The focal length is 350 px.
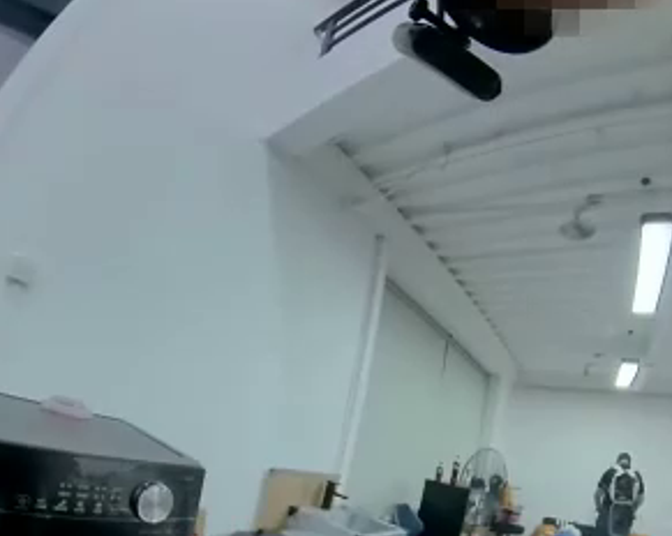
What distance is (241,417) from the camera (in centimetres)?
144.0

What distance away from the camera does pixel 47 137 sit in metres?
1.013

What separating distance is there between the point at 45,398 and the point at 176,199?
37.13 inches

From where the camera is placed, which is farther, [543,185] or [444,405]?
[444,405]

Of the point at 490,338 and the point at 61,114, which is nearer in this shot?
the point at 61,114

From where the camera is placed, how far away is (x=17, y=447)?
266mm

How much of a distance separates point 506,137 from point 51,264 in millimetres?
2138

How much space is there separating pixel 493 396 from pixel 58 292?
539.0 centimetres

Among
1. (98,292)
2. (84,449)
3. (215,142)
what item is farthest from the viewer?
(215,142)

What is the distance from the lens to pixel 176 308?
129.5 centimetres

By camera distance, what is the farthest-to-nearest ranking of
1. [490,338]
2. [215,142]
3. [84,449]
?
[490,338]
[215,142]
[84,449]

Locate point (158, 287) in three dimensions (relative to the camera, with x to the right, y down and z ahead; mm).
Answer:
(-685, 53, 1251)

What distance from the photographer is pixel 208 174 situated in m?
1.544

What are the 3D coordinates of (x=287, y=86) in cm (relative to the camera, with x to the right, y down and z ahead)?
(-23.1, -101.9, 193.7)

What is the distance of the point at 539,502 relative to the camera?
4.160m

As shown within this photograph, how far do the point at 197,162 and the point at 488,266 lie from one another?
247.1cm

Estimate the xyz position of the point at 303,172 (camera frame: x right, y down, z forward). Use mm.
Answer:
(-174, -555, 2064)

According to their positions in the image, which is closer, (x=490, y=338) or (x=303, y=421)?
(x=303, y=421)

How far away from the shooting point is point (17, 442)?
270 mm

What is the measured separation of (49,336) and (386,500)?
2819 mm

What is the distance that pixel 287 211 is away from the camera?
6.233ft

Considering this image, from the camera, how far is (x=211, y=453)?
4.185ft

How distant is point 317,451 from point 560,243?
2237mm
